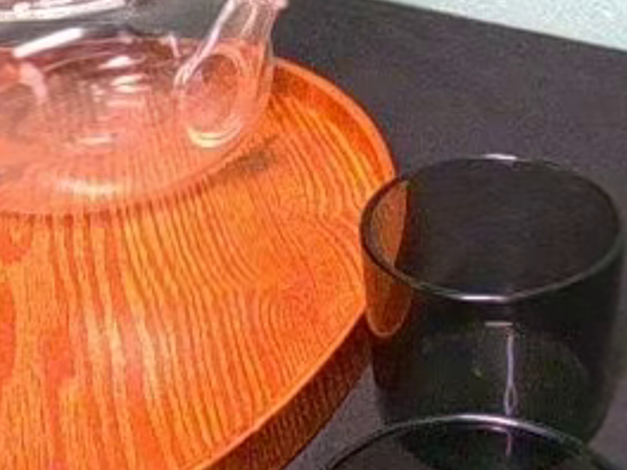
> Which of these is closer to the viewer: the surface at [119, 8] or the surface at [165, 418]?
In this photo, of the surface at [119, 8] and the surface at [165, 418], the one closer to the camera is the surface at [165, 418].
> How much distance separates the camera from the surface at [450, 316]?
In this image, the depth of the surface at [450, 316] is roughly 207 millimeters.
> Give the depth of the surface at [217, 174] relative to the camera.
The depth of the surface at [217, 174] is 372 millimeters.
> Figure out whether the surface at [416, 255] or the surface at [412, 48] is nearer the camera.
Of the surface at [412, 48] and the surface at [416, 255], the camera is closer to the surface at [416, 255].
> How far is the surface at [580, 13] from where the picture was taken?
The surface at [580, 13] is at a depth of 457 millimeters.
> Please compute the straight-line distance between the surface at [412, 48] and the surface at [580, 13].
A straight line from the surface at [412, 48] to the surface at [580, 13] would be 85 millimeters long.
